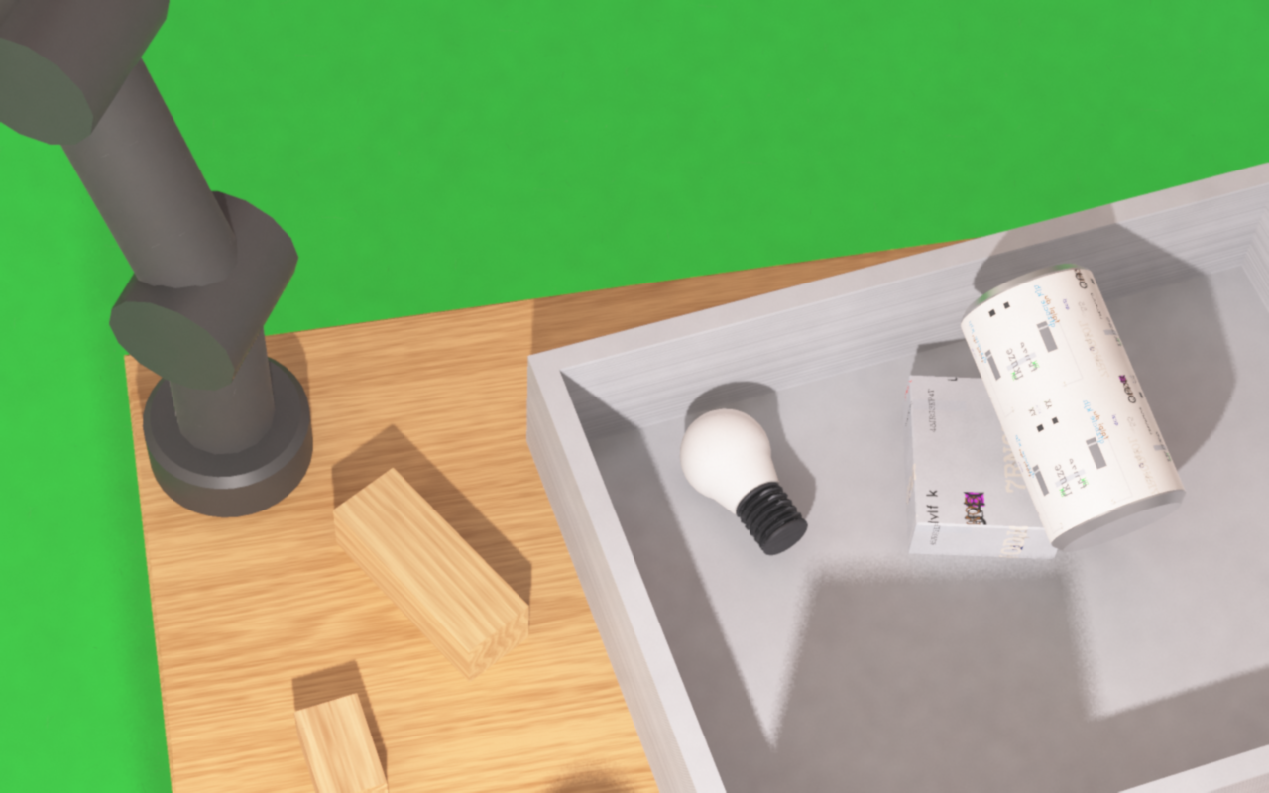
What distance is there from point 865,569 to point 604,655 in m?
0.134

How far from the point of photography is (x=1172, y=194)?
1253 mm

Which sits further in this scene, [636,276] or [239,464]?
[636,276]

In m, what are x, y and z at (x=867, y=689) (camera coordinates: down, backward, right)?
(0.136, -1.177, 0.109)

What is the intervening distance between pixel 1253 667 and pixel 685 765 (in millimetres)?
296

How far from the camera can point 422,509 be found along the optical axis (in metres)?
1.186

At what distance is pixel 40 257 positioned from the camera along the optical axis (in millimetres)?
2328

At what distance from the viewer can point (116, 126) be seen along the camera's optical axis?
3.329 feet

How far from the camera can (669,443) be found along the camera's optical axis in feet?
4.087

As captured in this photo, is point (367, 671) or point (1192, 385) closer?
point (367, 671)

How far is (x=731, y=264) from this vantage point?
2358 millimetres

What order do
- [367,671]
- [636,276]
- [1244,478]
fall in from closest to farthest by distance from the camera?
[367,671], [1244,478], [636,276]

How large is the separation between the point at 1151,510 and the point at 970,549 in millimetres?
99

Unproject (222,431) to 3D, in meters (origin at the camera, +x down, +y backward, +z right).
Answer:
(0.016, -1.178, -0.192)

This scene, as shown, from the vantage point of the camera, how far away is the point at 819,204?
7.878 feet

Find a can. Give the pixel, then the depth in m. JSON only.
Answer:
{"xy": [1072, 407], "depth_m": 1.150}

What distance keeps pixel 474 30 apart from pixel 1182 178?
706mm

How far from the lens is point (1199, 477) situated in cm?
124.9

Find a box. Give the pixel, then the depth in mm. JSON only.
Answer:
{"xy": [964, 475], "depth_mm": 1209}
